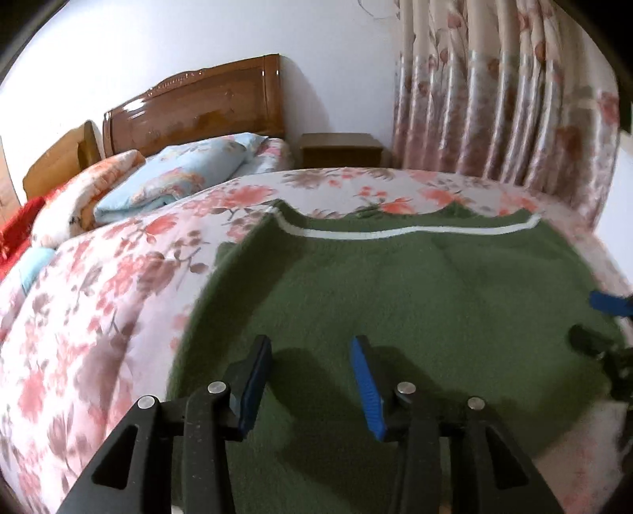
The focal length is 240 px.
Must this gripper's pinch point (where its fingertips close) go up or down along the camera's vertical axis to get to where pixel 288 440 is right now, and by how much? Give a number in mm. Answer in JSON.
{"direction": "down", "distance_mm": 43}

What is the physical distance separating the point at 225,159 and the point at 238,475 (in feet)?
3.306

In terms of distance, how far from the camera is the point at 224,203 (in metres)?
0.318

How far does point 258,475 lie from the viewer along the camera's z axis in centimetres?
8.5

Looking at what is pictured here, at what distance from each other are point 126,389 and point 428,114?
1.282 m

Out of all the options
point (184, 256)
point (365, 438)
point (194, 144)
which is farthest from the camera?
point (194, 144)

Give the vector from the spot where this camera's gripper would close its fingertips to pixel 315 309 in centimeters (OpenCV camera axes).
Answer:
(0.3, -1.4, 1.8)

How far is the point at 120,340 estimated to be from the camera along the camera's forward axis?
16.2cm

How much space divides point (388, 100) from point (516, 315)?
1.679 metres

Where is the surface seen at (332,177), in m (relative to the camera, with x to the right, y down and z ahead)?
(0.033, -0.154, 0.357)

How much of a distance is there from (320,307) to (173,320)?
0.421 feet

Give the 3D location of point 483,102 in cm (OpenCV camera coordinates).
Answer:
(54.6, -55.1, 47.4)

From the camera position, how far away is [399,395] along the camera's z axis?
7.0cm

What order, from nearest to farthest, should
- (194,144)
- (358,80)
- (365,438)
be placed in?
1. (365,438)
2. (194,144)
3. (358,80)

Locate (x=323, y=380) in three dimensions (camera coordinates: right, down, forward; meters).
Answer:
(0.006, 0.053, 0.116)

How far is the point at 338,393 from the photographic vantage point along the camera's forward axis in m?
0.112

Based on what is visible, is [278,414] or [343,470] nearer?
[343,470]

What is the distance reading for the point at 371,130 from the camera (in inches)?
56.24

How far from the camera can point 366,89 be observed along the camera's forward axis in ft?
3.974

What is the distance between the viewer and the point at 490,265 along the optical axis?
0.166 meters

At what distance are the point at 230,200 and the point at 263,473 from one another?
32.4cm

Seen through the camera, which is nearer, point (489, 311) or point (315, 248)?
point (489, 311)

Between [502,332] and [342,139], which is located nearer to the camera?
[502,332]

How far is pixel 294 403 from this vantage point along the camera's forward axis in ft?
0.355

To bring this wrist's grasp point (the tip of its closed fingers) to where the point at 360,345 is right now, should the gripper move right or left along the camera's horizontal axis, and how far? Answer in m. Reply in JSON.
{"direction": "right", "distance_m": 0.023}

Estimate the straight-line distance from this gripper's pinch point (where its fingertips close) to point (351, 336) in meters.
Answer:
0.023

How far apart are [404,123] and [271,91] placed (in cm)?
82.8
